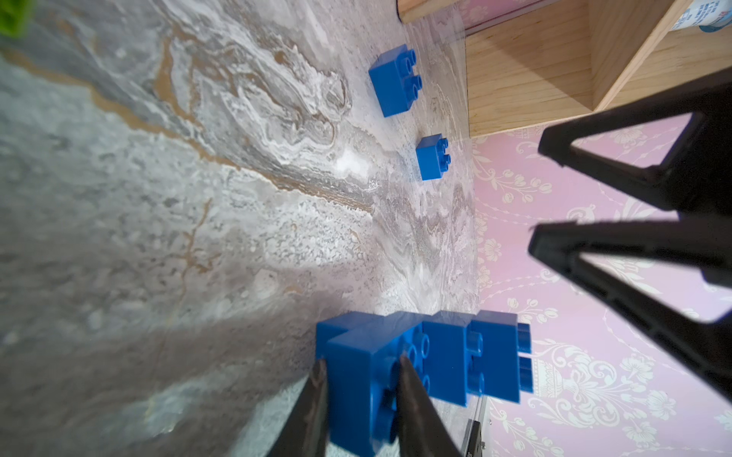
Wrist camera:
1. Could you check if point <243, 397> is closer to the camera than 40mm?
No.
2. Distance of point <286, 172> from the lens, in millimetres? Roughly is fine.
~106mm.
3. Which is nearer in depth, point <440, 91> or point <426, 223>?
Point <426, 223>.
